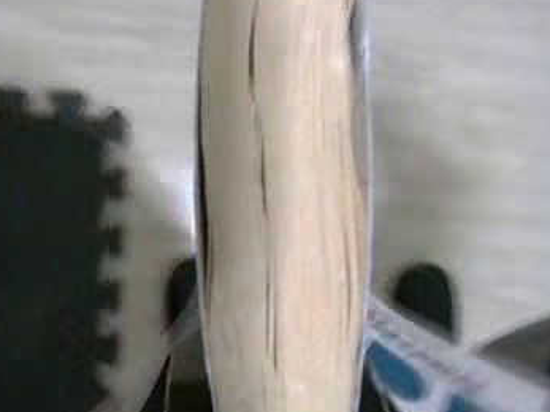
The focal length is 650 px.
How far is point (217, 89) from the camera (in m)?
0.066
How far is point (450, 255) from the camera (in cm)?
62.8
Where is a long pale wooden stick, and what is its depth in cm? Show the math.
Location: (282, 197)
Edge pixels: (202, 283), (365, 283)
Size in the image = 365 − 202 = 163 px
Physical size ≈ 1.7 cm
Distance = focal length × physical size / size in the image = 650 × 1.7 / 163 = 6.8 cm
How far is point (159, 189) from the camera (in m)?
0.595
